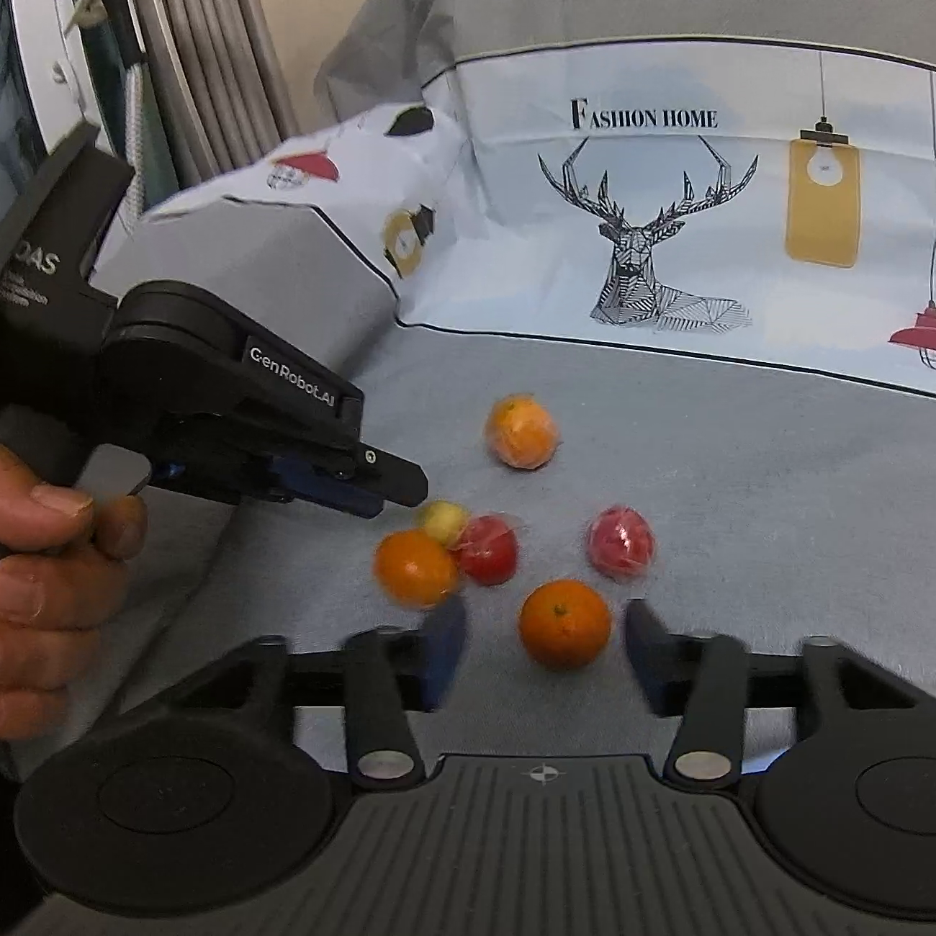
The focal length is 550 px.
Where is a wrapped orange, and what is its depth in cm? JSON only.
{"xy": [522, 430], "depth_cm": 28.7}
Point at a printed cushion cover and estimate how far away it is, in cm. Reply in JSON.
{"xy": [731, 217], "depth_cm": 38.6}
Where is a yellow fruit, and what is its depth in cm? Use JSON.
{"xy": [443, 523], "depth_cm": 26.3}
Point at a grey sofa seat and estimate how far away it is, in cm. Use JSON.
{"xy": [839, 519], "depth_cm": 24.5}
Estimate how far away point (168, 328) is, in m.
0.114
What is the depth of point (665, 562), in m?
0.251
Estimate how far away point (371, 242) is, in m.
0.383
